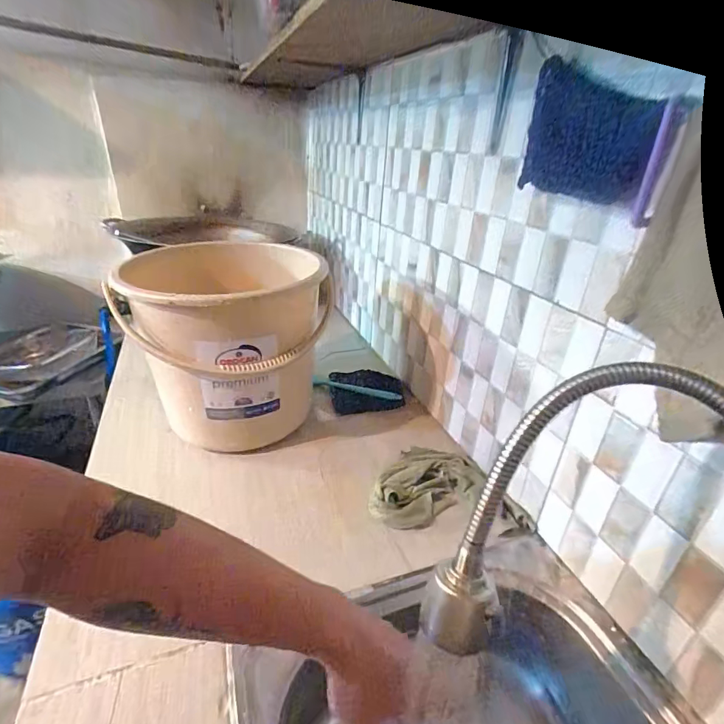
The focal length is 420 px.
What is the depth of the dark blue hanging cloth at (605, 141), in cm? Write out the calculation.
Opposite edges: (530, 119), (666, 166)
True size ≈ 13.3 cm
Size in pixels = √((666 − 530)² + (166 − 119)²) = 144 px
Distance = focal length × true size ÷ size in pixels = 420 × 13.3 ÷ 144 = 38.8 cm
